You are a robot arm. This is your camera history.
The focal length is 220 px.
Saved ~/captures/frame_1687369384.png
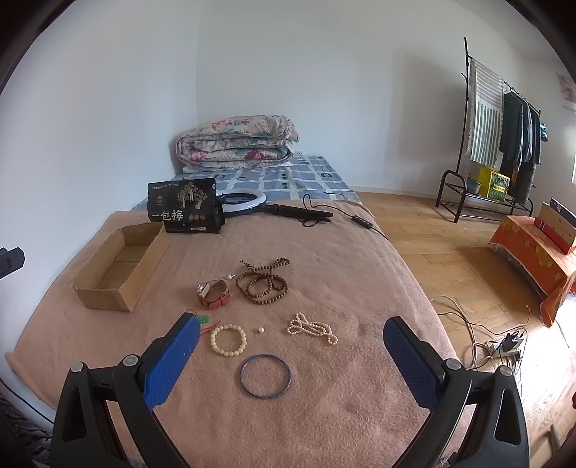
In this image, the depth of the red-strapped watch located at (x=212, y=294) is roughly 39.4 cm.
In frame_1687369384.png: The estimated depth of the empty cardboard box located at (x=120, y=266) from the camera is 44.4 cm.
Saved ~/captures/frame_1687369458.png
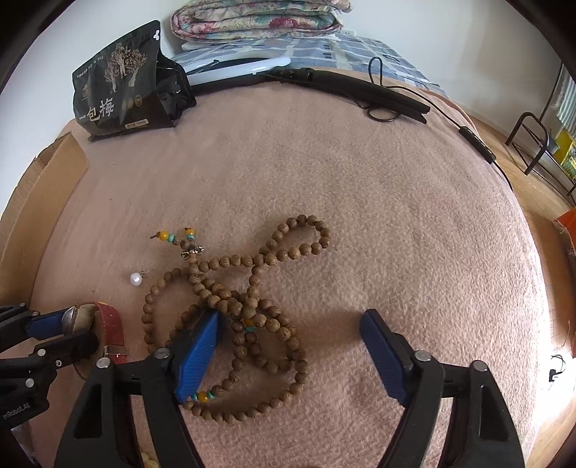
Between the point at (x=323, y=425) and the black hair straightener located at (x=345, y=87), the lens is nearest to the point at (x=323, y=425).
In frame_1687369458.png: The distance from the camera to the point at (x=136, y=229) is 14.4 cm.
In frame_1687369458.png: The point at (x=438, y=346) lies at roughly 10.2 cm from the camera.
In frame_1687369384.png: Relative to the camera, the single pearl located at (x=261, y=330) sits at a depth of 33.3 cm.
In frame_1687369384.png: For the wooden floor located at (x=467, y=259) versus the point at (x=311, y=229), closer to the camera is the point at (x=311, y=229).
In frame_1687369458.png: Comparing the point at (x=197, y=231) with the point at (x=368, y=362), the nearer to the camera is the point at (x=368, y=362).
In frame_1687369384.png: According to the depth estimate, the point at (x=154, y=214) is 56.9 cm from the camera.
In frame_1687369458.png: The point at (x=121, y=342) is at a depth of 9.9 cm.
